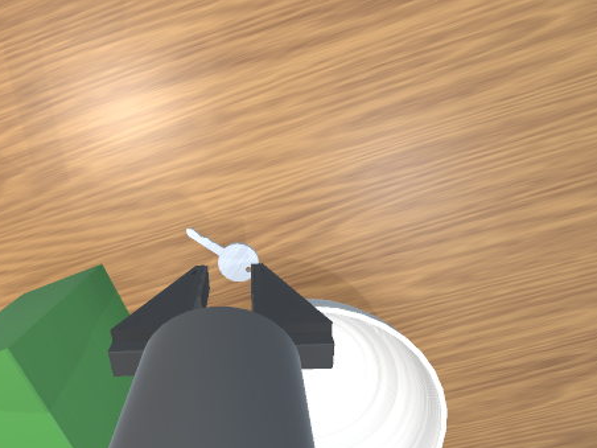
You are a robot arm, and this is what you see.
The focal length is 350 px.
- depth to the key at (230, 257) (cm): 22.6
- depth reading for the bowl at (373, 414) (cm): 25.7
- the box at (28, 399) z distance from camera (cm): 14.8
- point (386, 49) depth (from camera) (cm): 19.7
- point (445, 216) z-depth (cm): 23.2
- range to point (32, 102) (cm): 18.8
